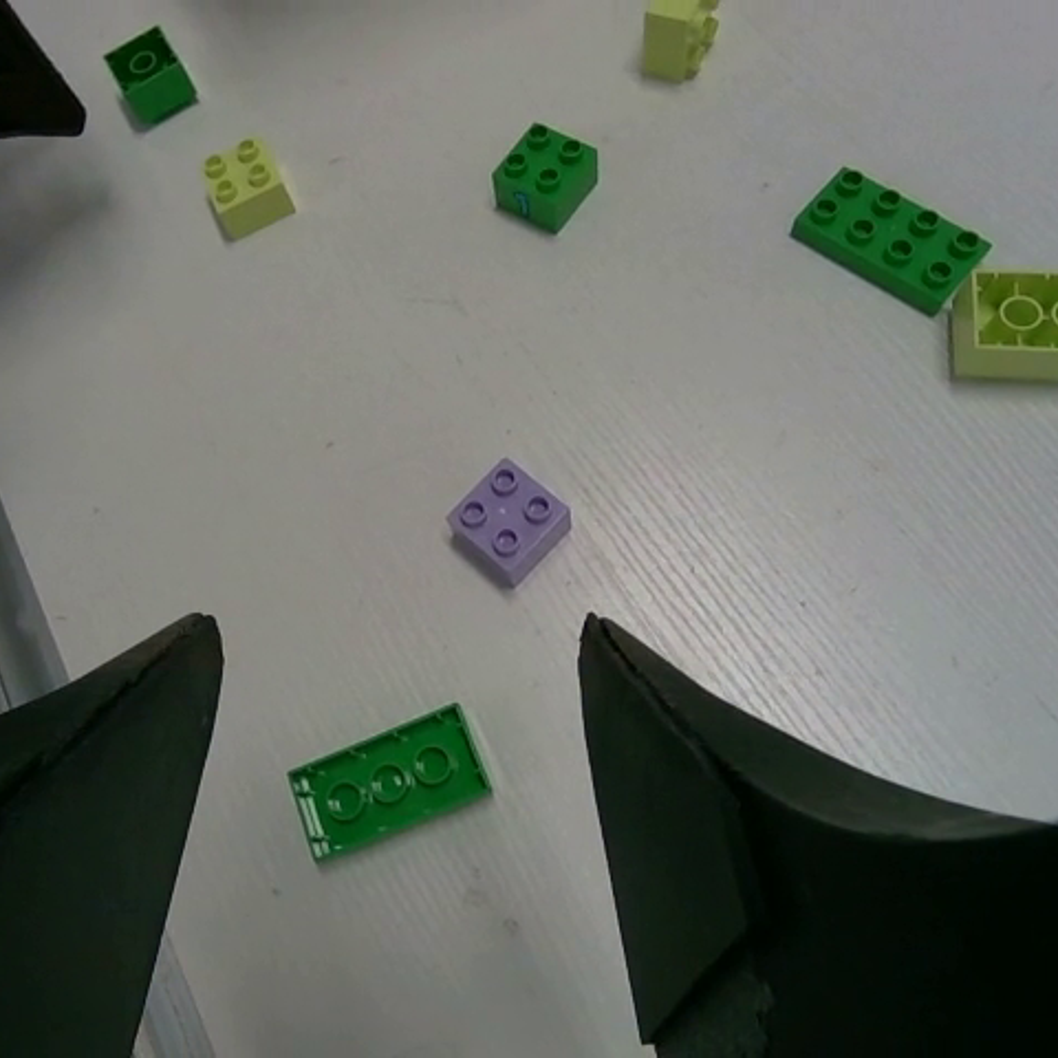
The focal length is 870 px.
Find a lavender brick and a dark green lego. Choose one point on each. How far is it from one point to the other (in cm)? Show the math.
Lavender brick: pixel (510, 519), depth ≈ 30.4 cm
Dark green lego: pixel (898, 243), depth ≈ 32.1 cm
Gap in the image plane ≈ 18.0 cm
Depth gap = 32.1 − 30.4 = 1.7 cm
Total distance = √(gap in the image plane² + depth gap²) = √(18.0² + 1.7²) = 18.1 cm
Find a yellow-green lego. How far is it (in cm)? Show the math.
Pixel: (1023, 325)
Edges: (1041, 380), (1043, 274)
Size in the image = √((1043 − 1041)² + (380 − 274)²) = 106 px
Actual size ≈ 3.7 cm
Distance = focal length × actual size / size in the image = 870 × 3.7 / 106 = 30.4 cm
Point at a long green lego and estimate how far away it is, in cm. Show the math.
Pixel: (413, 772)
Edges: (302, 819), (475, 747)
Size in the image = √((475 − 302)² + (819 − 747)²) = 187 px
Actual size ≈ 6.4 cm
Distance = focal length × actual size / size in the image = 870 × 6.4 / 187 = 29.8 cm
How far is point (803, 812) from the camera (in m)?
0.069
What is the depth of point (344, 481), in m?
0.342
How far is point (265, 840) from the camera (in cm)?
30.2
